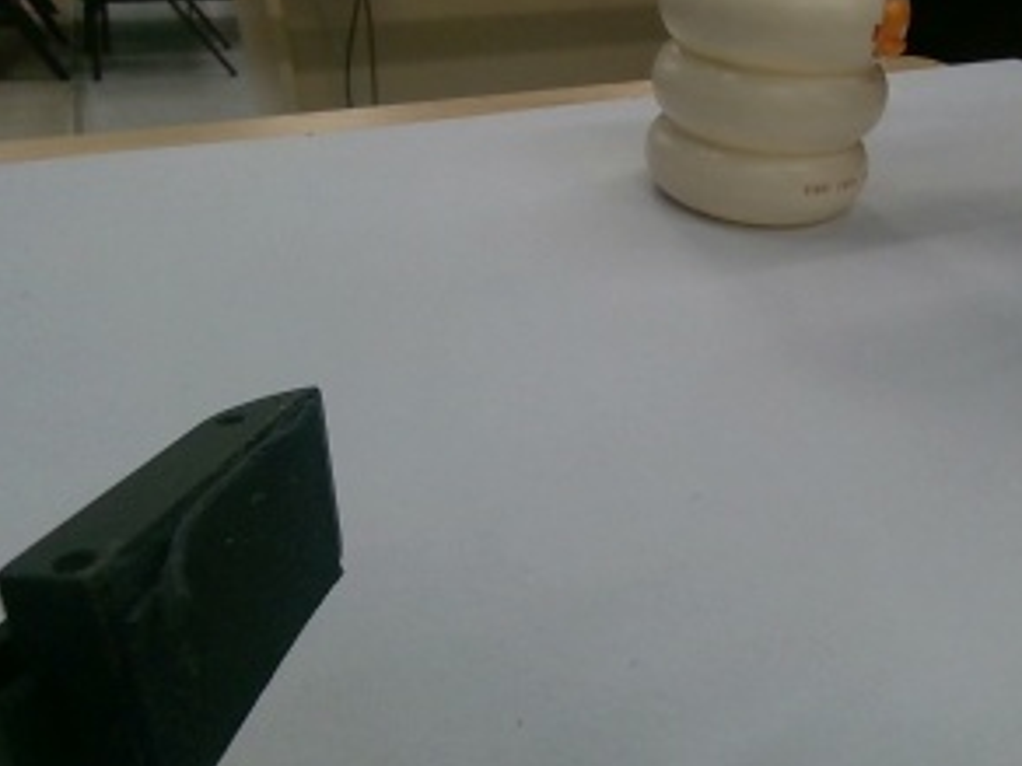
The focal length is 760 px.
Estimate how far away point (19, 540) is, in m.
0.172
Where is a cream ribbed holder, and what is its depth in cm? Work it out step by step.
Pixel: (768, 71)
Edges: (659, 104), (883, 104)
Size in the image = 883 - 659 = 224 px
Real size ~ 9.4 cm
Depth = focal length * real size / size in the image = 760 * 9.4 / 224 = 31.9 cm
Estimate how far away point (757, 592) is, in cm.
17.7
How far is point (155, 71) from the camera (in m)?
2.759
